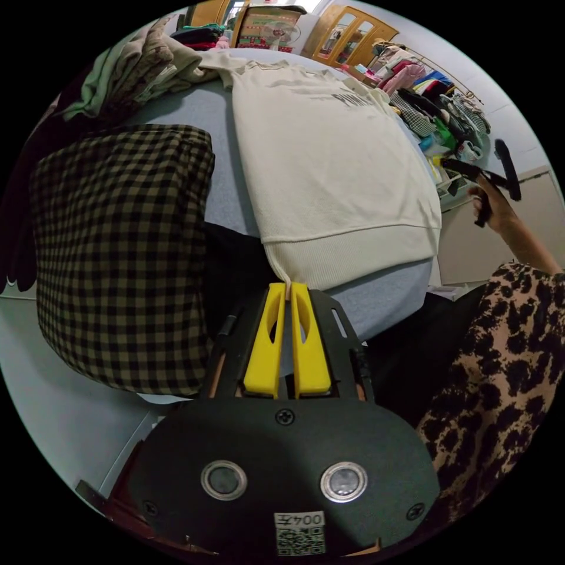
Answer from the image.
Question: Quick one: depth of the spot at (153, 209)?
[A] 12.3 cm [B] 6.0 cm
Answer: [A] 12.3 cm

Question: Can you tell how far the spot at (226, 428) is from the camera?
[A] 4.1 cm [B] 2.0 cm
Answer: [A] 4.1 cm

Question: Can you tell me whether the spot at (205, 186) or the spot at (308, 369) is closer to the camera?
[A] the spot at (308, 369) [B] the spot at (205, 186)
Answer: [A] the spot at (308, 369)

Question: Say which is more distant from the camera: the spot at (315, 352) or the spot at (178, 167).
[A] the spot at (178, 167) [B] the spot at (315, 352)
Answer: [A] the spot at (178, 167)

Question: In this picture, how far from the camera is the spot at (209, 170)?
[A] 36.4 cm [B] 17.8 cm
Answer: [B] 17.8 cm

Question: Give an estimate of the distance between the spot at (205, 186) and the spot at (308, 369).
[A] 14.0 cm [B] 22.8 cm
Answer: [B] 22.8 cm

